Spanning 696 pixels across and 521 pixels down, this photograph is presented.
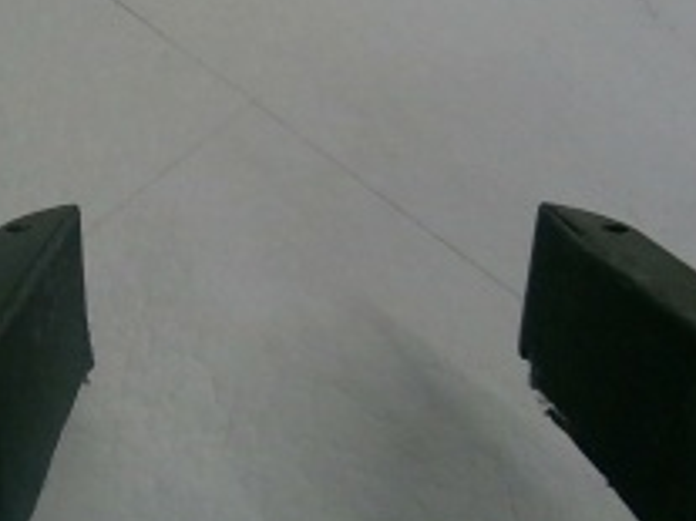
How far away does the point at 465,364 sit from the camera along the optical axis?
138 millimetres

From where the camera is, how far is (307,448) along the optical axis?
0.128 meters

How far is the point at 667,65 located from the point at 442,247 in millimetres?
74

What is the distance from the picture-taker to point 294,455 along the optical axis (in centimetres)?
12.7

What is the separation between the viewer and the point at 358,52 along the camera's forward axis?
172 mm

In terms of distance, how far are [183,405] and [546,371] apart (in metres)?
0.063

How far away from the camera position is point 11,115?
0.513 ft

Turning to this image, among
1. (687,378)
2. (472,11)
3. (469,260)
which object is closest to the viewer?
(687,378)

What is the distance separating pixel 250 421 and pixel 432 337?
37 millimetres

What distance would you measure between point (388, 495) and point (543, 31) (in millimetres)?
115

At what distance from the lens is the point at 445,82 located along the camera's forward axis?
0.169m

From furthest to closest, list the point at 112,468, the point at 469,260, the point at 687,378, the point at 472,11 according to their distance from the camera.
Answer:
the point at 472,11, the point at 469,260, the point at 112,468, the point at 687,378

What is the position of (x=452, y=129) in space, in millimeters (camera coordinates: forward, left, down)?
(163, -22, -29)

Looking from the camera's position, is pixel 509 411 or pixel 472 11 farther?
pixel 472 11

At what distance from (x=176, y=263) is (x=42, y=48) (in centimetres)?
7.0

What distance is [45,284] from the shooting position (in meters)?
0.080

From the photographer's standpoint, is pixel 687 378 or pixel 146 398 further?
pixel 146 398

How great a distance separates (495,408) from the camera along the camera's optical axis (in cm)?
13.4

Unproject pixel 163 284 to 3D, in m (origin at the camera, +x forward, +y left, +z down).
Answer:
(0.140, 0.036, 0.005)

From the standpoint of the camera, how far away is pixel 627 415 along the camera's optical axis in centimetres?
8.4

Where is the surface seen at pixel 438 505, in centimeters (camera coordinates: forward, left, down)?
(12.5, -1.4, 4.0)

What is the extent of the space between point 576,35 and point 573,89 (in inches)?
0.68

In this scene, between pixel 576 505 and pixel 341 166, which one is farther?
pixel 341 166
